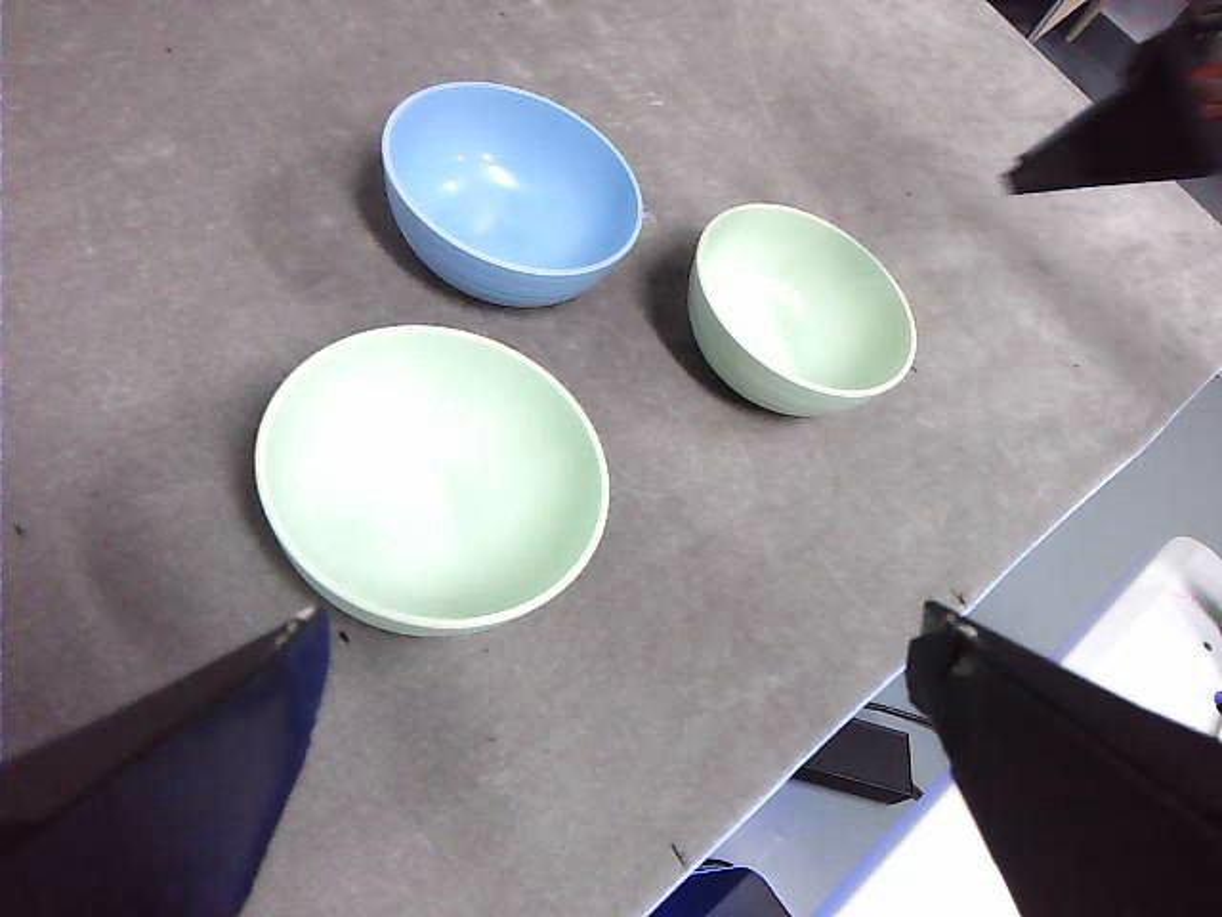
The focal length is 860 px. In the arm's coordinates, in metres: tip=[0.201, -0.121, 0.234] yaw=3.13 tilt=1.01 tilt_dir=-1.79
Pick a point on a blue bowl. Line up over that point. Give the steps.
Blue bowl: pixel (516, 199)
Where the gripper would land: (427, 893)
Error right in the picture ≈ 0.004 m
Error up in the picture ≈ 0.358 m
Picture right, in the arm's axes = (cos(yaw), sin(yaw)) = (cos(3.13), sin(3.13)) = (-1.000, 0.012)
Picture up, in the arm's axes = (-sin(yaw), cos(yaw)) = (-0.012, -1.000)
Move = error right * picture right + error up * picture up = 0.004 * (-1.000, 0.012) + 0.358 * (-0.012, -1.000) = (-0.008, -0.358) m
Target = tip + move = (0.201, -0.121) + (-0.008, -0.358) = (0.193, -0.479) m
Length of the move = sqrt((-0.008)^2 + (-0.358)^2) = 0.358 m
Already lined up (within 0.02 m)? 0.358 >= 0.02, so no
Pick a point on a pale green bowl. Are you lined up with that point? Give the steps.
Pale green bowl: pixel (430, 472)
Where the gripper would land: (427, 893)
Error right in the picture ≈ -0.021 m
Error up in the picture ≈ 0.166 m
Picture right, in the arm's axes = (cos(yaw), sin(yaw)) = (cos(3.13), sin(3.13)) = (-1.000, 0.012)
Picture up, in the arm's axes = (-sin(yaw), cos(yaw)) = (-0.012, -1.000)
Move = error right * picture right + error up * picture up = -0.021 * (-1.000, 0.012) + 0.166 * (-0.012, -1.000) = (0.019, -0.166) m
Target = tip + move = (0.201, -0.121) + (0.019, -0.166) = (0.220, -0.287) m
Length of the move = sqrt(0.019^2 + (-0.166)^2) = 0.167 m
Lined up (within 0.02 m)? 0.167 >= 0.02, so no
